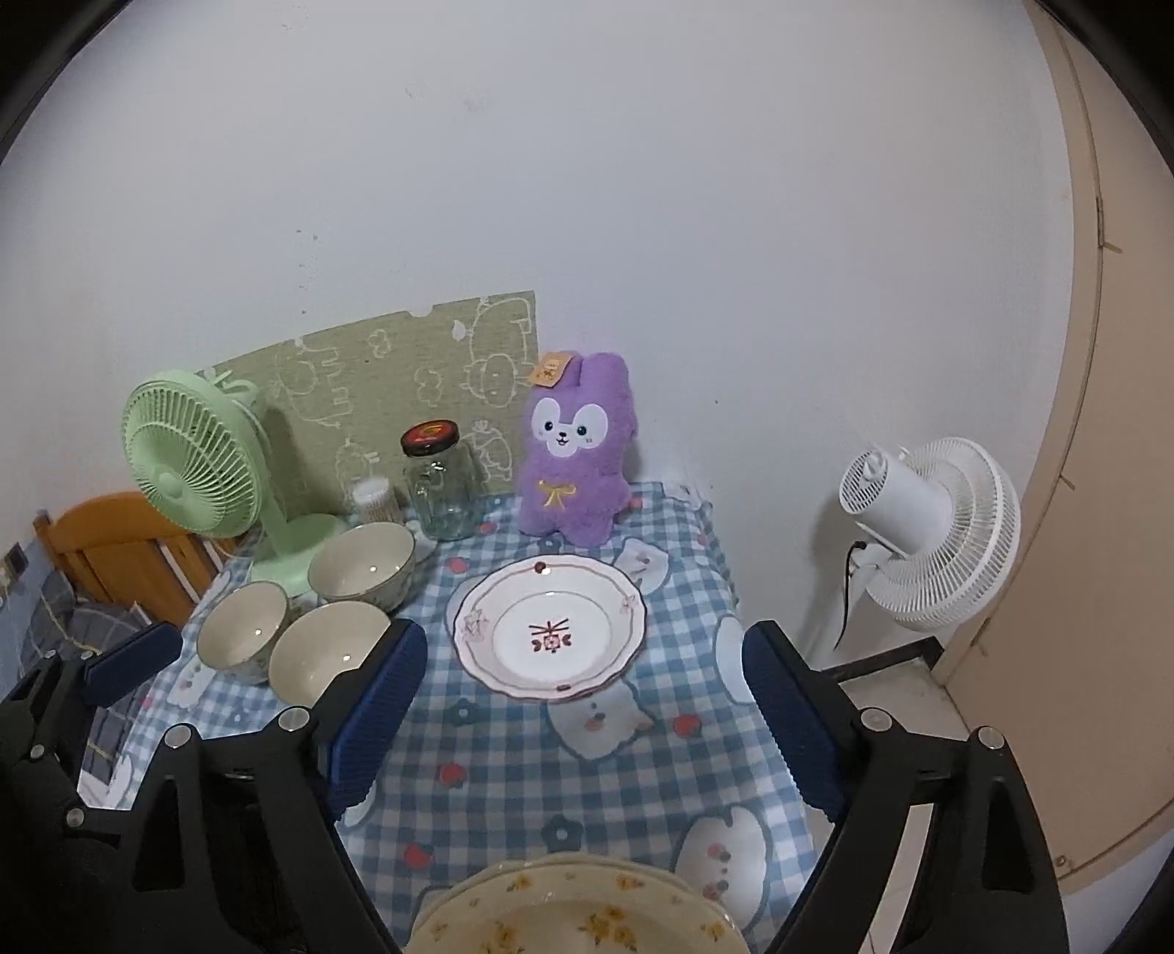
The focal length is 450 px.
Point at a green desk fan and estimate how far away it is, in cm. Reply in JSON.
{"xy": [221, 468], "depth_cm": 35.1}
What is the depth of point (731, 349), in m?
0.548
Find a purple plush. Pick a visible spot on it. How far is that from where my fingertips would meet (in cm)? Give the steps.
Where the fingertips would meet: at (587, 628), depth ≈ 12.9 cm
Purple plush: at (580, 422), depth ≈ 49.6 cm
Ahead = object depth - fingertip depth = 49.6 - 12.9 = 36.7 cm
Right of the fingertips ≈ -0.4 cm
Down from the fingertips ≈ -12.7 cm
Distance = √(ahead² + right² + down²) = √(36.7² + (-0.4)² + (-12.7)²) = 38.8 cm
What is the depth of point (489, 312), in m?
0.505
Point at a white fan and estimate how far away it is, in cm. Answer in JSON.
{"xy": [939, 508], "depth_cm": 46.7}
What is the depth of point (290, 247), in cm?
41.8
